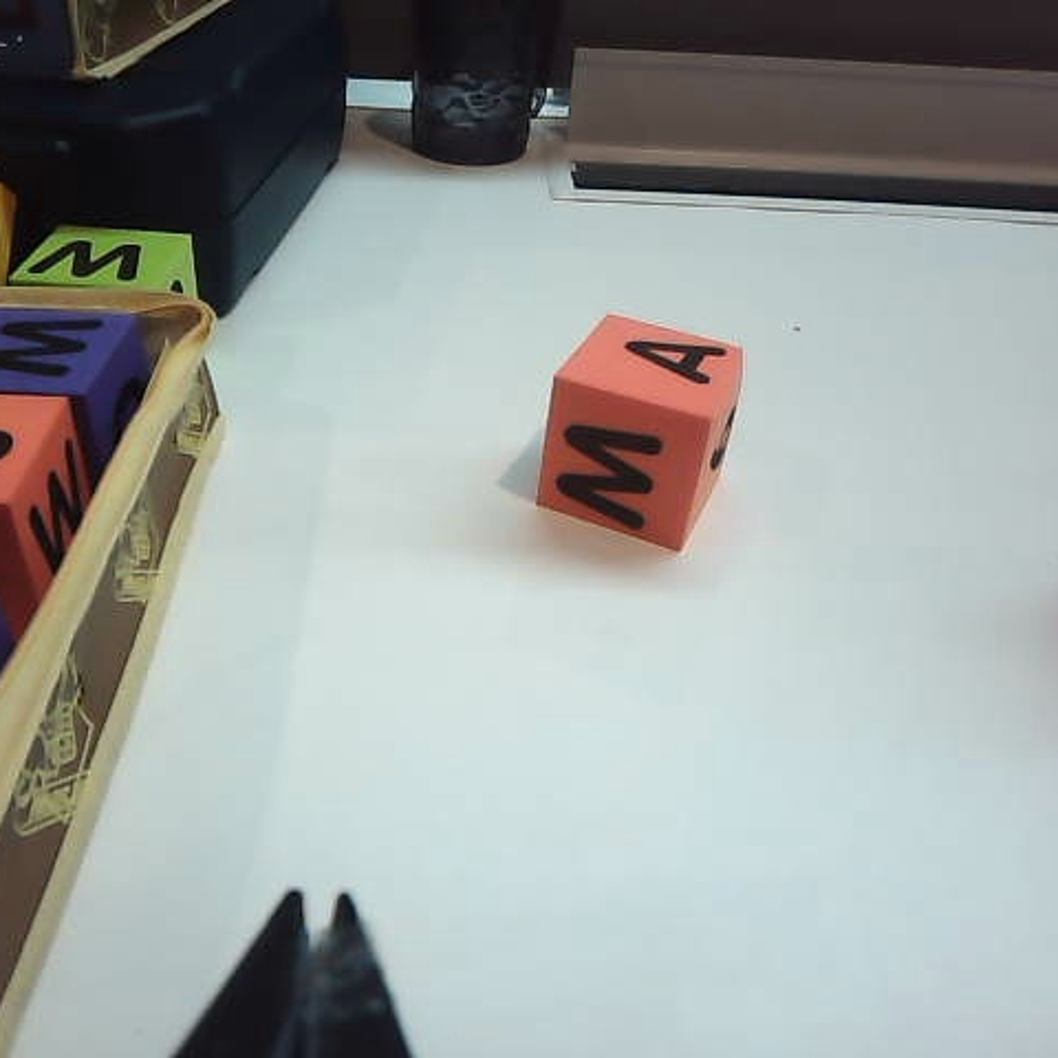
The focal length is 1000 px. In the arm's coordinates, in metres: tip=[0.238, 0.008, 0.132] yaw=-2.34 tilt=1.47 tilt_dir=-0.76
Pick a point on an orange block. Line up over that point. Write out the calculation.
Orange block: at (642, 430)
Spot straight below the gripper: below the picture
Gap right in the picture ≈ 0.076 m
Gap up in the picture ≈ 0.213 m
Picture right, in the arm's axes = (cos(yaw), sin(yaw)) = (cos(-2.34), sin(-2.34)) = (-0.696, -0.718)
Picture up, in the arm's axes = (-sin(yaw), cos(yaw)) = (0.718, -0.696)
Move = gap right × picture right + gap up × picture up = 0.076 × (-0.696, -0.718) + 0.213 × (0.718, -0.696) = (0.100, -0.203) m
Target = tip + move = (0.238, 0.008) + (0.100, -0.203) = (0.338, -0.195) m
Distance to move = √(0.100² + (-0.203)²) = 0.226 m
Lined up already (within 0.02 m)? 0.226 ≥ 0.02, so no
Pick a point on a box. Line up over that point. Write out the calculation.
Box: at (89, 664)
Spot straight below the gripper: below the picture
Gap right in the picture ≈ -0.071 m
Gap up in the picture ≈ 0.122 m
Picture right, in the arm's axes = (cos(yaw), sin(yaw)) = (cos(-2.34), sin(-2.34)) = (-0.696, -0.718)
Picture up, in the arm's axes = (-sin(yaw), cos(yaw)) = (0.718, -0.696)
Move = gap right × picture right + gap up × picture up = -0.071 × (-0.696, -0.718) + 0.122 × (0.718, -0.696) = (0.137, -0.034) m
Target = tip + move = (0.238, 0.008) + (0.137, -0.034) = (0.375, -0.026) m
Distance to move = √(0.137² + (-0.034)²) = 0.141 m
Lined up already (within 0.02 m)? 0.141 ≥ 0.02, so no
